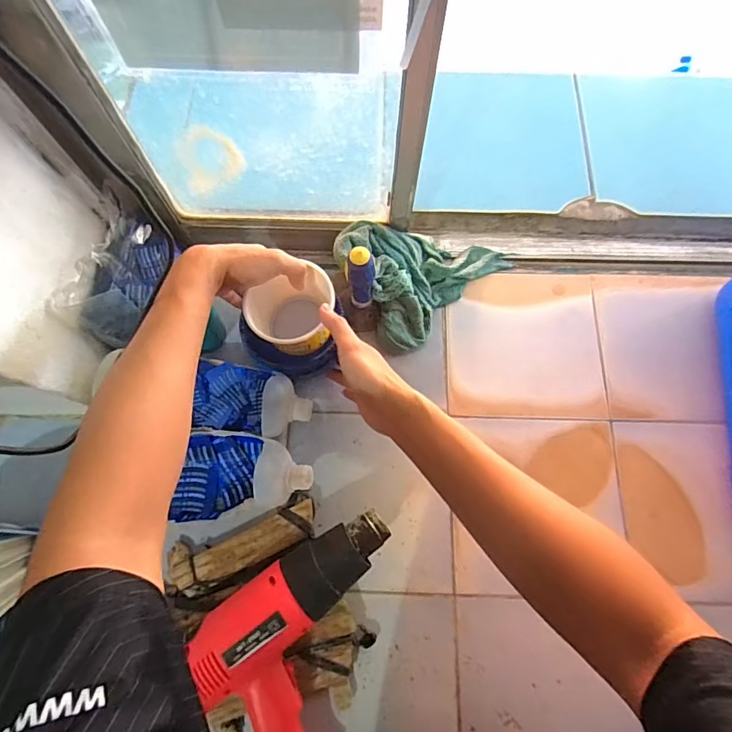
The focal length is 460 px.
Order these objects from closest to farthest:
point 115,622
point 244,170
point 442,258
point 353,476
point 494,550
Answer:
point 115,622, point 494,550, point 244,170, point 353,476, point 442,258

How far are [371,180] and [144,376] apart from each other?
0.333 m

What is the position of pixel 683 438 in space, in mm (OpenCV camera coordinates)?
(381, 85, 562)

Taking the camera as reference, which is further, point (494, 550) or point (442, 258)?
point (442, 258)

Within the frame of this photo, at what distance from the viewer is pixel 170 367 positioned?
348 millimetres

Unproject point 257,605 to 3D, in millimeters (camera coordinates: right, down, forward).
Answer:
(-102, 224, 440)

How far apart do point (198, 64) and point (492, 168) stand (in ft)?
1.454

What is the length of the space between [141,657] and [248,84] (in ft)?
1.420

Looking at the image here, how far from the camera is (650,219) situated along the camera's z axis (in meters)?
0.659

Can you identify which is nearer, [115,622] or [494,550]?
[115,622]

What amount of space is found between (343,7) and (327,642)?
58.5 centimetres

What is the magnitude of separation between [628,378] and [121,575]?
0.585m

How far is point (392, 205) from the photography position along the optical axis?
1.815ft

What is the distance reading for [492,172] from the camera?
672 mm

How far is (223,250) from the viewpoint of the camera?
0.425 meters

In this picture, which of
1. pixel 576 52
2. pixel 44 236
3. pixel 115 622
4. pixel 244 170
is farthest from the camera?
pixel 576 52

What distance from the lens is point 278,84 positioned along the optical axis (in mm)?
397

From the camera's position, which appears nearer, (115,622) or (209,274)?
(115,622)

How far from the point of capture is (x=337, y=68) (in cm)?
37.9

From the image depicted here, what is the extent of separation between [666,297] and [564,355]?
6.41 inches

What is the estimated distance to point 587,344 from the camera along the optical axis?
60.4 cm

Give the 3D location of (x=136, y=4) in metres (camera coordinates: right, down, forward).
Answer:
(-0.175, -0.276, 0.330)

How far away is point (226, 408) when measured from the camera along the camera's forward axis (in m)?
0.547
